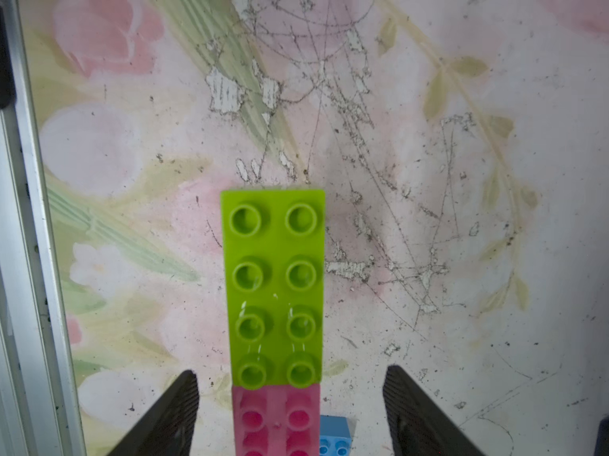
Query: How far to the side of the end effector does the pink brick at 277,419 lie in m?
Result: left by 0.005 metres
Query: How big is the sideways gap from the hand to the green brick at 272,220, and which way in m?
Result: left by 0.006 metres
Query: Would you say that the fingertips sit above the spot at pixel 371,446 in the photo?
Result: yes
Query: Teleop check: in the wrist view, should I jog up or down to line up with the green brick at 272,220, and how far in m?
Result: up by 0.055 metres
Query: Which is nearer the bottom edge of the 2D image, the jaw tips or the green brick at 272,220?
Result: the jaw tips
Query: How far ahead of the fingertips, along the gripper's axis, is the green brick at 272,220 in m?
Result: 0.011 metres
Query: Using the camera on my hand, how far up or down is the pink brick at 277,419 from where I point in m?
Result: down by 0.010 metres
